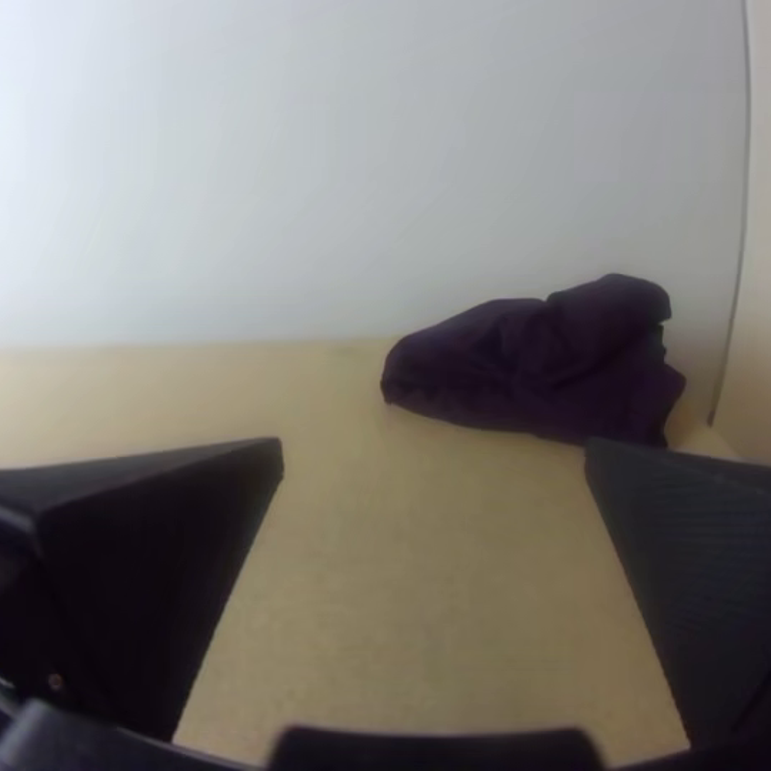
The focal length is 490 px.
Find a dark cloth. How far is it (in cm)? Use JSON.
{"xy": [548, 367], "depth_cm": 37.6}
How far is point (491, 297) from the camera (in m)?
0.688
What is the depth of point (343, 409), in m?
0.409
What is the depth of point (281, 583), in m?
0.228
